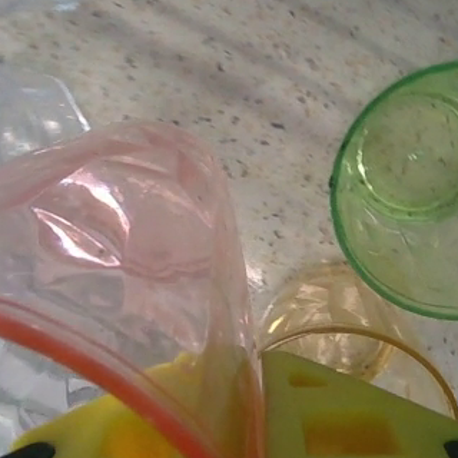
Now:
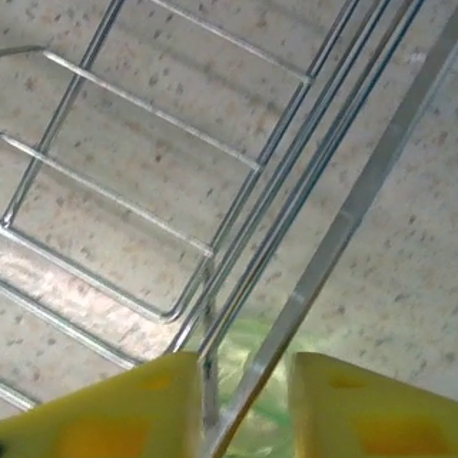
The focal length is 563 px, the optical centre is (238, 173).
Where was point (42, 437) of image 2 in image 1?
on the gripper
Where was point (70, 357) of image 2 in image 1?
[280, 157]
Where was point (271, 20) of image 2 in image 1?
out of view
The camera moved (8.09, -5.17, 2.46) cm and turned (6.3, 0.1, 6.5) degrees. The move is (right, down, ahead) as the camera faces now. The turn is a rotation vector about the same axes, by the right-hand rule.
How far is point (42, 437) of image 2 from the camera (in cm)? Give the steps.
In image 1: it moves with the camera, so can't triangulate
Depth ≈ 6.5 cm
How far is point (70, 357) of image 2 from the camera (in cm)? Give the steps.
In image 1: (280, 157)
Lens distortion: small
Without the rotation = (280, 157) rotated by (-6.3, -0.1, -6.5) degrees = (281, 214)
Parallax in x = 281 − 70 = 211 px
Pixels from centre = 281 − 238 = 43 px
Depth = (focal length × move right − pixels from centre × move ahead) ÷ parallax = (563 × 8.09 − 43 × 2.46) ÷ 211 = (4554.67 − 105.78) ÷ 211 = 4448.89 ÷ 211 = 21.1 cm
